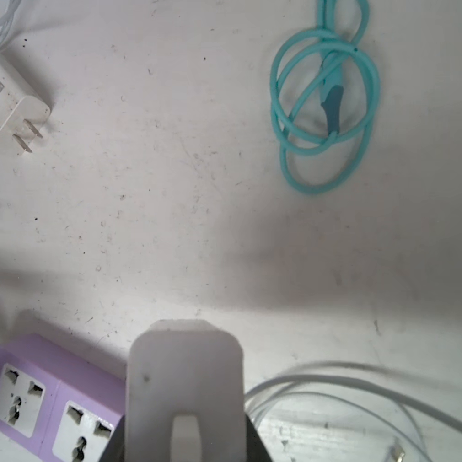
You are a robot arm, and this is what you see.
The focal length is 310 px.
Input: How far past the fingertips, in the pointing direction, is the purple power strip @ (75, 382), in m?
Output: 0.074 m
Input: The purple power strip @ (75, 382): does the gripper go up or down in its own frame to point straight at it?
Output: Down
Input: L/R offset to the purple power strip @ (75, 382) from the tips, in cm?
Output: Left 6.6 cm
